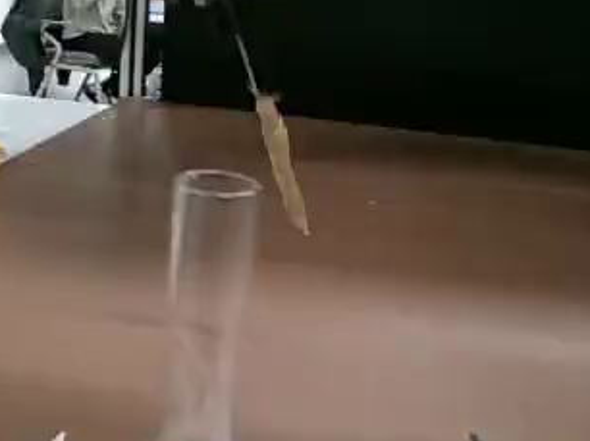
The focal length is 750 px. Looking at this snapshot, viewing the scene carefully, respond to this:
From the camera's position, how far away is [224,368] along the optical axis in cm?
18.8

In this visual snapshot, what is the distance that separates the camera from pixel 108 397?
40.3 centimetres

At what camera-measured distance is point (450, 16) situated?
1.31 m

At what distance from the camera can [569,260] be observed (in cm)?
71.5

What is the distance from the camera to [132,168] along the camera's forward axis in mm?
884

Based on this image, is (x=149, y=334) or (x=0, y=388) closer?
(x=0, y=388)

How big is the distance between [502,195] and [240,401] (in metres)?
0.63

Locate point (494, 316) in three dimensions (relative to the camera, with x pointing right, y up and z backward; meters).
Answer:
(0.151, -0.073, -0.564)

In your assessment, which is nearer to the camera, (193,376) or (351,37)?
(193,376)

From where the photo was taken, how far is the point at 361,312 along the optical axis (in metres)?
0.55

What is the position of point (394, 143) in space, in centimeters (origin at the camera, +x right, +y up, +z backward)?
(16.2, 12.5, -122.0)

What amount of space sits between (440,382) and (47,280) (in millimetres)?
289

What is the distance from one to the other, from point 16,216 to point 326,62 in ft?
2.61

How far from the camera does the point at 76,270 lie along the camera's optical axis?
568 millimetres

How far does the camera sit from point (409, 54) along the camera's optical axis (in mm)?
1338

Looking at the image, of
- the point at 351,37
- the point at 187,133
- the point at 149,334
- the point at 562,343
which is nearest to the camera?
the point at 149,334

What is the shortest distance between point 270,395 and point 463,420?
109 millimetres
